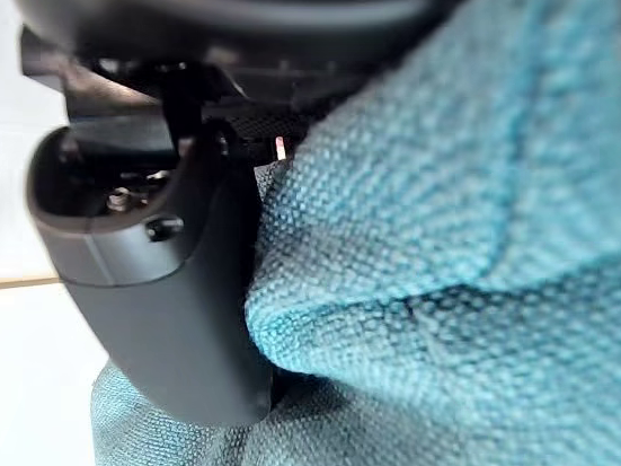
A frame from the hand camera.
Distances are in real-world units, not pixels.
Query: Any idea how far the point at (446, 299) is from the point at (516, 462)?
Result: 0.023 meters
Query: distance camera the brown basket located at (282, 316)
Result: no brown basket visible
